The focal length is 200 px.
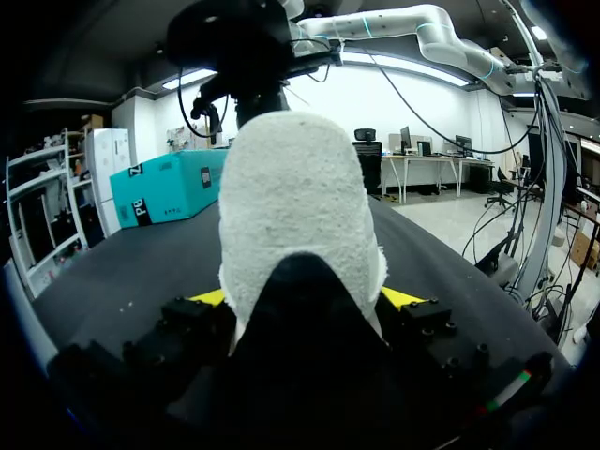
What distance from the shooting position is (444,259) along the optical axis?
0.163 m

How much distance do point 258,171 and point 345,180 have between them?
0.096ft

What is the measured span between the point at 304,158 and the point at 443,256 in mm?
190

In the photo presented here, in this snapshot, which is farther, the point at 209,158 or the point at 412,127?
the point at 412,127

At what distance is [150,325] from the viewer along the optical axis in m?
0.108

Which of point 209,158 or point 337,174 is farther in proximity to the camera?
point 209,158

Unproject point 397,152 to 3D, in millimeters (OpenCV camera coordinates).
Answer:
(1574, -1149, 2921)

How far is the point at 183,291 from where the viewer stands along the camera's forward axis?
15.7cm

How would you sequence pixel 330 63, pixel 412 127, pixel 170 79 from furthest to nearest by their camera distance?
pixel 412 127
pixel 170 79
pixel 330 63

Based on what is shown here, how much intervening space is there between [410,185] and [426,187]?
0.379 metres

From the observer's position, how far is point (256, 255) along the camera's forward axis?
0.064 meters

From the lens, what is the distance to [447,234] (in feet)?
5.354

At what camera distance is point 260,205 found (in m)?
0.064

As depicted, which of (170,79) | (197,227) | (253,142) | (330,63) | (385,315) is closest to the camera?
(253,142)

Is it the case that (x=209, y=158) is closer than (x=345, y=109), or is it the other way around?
(x=209, y=158)

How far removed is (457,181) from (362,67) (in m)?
2.704

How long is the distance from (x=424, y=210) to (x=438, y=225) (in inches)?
20.80

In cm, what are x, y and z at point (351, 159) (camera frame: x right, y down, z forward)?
(1.6, -2.1, 6.6)

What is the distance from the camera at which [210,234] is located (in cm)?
29.5

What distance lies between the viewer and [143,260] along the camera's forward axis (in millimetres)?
219

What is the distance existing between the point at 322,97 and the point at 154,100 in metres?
3.332

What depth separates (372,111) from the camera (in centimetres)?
285.7

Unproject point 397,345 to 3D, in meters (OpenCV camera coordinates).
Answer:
(0.041, 0.055, 0.067)
